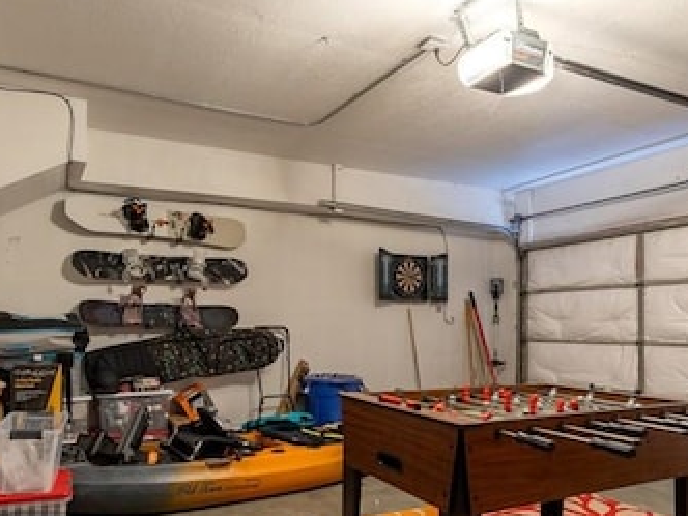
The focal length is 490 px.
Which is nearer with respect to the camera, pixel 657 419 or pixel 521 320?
pixel 657 419

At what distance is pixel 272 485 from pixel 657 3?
11.3ft

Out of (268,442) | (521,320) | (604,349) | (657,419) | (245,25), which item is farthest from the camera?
(521,320)

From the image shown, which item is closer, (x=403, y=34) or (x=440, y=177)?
(x=403, y=34)

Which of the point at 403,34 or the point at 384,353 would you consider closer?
the point at 403,34

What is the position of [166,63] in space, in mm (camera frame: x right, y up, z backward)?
(-1114, 1165, -3101)

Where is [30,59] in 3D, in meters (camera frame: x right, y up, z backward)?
(-1.90, 1.17, -2.94)

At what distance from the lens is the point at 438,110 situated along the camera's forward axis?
3999 mm

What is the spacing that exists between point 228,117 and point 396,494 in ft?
10.1

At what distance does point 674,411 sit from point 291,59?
8.90 feet

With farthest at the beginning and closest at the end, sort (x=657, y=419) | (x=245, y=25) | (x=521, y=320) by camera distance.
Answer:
(x=521, y=320)
(x=245, y=25)
(x=657, y=419)

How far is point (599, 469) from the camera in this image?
6.30 feet

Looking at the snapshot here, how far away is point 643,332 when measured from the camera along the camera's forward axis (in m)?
4.92

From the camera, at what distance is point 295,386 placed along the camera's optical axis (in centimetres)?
485

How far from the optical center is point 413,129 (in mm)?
4347

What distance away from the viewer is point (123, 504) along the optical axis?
2.67 meters

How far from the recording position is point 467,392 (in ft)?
8.71

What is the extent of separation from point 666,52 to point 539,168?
235cm

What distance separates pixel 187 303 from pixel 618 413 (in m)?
3.36

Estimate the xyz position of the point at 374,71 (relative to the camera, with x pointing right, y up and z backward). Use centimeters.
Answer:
(15, 115, -338)

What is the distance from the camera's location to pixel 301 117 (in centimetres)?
395

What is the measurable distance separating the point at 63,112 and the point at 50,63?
442 mm

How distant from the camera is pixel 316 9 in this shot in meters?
2.69
